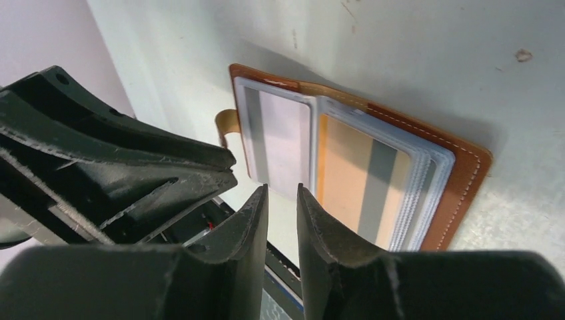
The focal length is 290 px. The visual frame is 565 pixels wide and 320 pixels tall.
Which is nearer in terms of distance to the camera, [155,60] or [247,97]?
[247,97]

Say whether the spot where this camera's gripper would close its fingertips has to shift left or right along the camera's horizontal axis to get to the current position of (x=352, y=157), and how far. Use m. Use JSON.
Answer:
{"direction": "right", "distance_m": 0.037}

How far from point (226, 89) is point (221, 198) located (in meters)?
0.195

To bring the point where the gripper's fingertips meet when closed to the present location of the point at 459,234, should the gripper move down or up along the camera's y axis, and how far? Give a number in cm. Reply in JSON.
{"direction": "down", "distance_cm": 1.9}

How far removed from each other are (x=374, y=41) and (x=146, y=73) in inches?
14.42

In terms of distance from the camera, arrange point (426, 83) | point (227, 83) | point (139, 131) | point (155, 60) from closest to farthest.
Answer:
point (426, 83)
point (139, 131)
point (227, 83)
point (155, 60)

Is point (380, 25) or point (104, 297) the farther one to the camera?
point (380, 25)

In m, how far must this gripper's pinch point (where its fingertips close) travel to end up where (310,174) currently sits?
0.043

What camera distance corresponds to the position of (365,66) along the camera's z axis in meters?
0.135

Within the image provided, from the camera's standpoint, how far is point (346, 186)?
0.540 ft

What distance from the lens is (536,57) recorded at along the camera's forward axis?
0.089 metres

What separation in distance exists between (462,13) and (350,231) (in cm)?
8.3

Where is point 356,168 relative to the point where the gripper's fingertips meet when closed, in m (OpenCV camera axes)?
(0.040, -0.013, 0.003)

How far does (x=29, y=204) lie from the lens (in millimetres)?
143

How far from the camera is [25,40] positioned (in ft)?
1.516

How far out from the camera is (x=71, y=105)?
0.163 metres

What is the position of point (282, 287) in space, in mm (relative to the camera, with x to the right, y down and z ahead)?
(-3, 165, 373)

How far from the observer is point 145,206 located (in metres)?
0.175

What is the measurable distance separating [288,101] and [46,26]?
20.91 inches

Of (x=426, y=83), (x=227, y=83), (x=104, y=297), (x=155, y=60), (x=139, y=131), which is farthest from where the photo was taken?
(x=155, y=60)

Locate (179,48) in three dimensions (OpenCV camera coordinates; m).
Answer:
(-0.103, -0.109, 0.280)

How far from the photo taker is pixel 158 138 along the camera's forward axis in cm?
18.1

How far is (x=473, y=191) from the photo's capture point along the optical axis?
0.377 feet

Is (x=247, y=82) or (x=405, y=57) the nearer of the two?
(x=405, y=57)

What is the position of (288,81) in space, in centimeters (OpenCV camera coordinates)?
(0.2, -4.6, 16.9)

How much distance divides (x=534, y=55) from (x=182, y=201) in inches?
7.05

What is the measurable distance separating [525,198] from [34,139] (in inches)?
8.15
